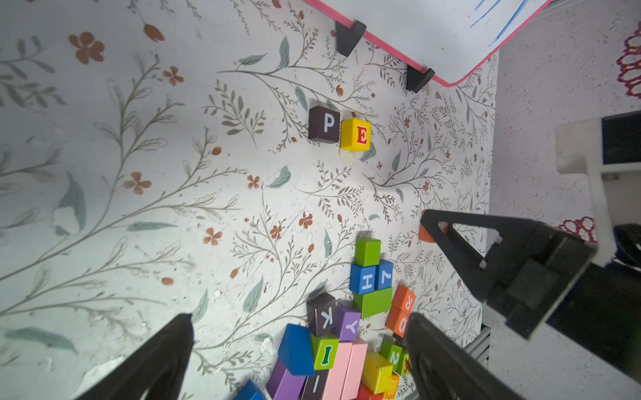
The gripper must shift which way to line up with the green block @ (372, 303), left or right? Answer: right
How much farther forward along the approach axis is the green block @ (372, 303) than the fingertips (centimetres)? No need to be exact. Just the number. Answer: 13
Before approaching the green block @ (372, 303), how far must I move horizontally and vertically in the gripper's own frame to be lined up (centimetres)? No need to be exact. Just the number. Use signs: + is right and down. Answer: (8, 15)
